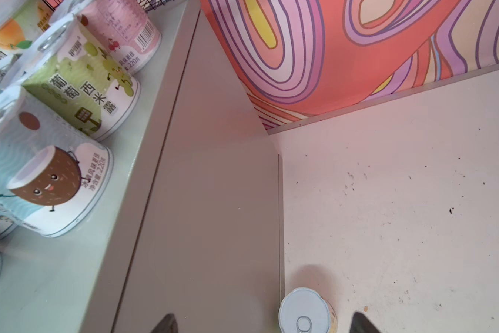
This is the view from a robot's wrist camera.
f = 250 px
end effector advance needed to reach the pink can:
20 cm
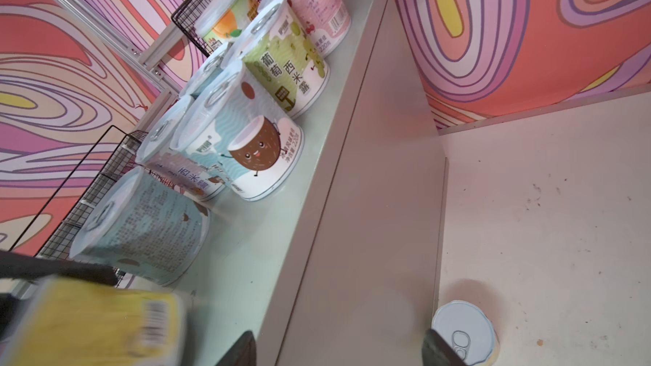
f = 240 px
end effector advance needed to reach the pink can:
22 cm
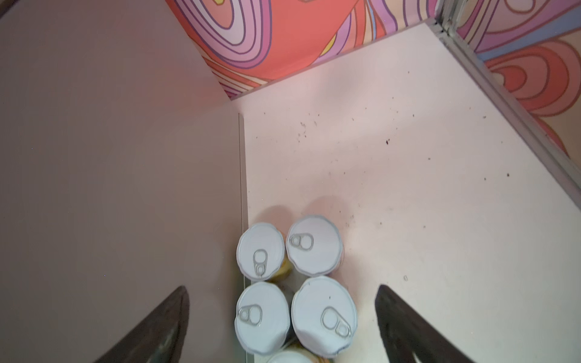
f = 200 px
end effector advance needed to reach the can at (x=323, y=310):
9 cm
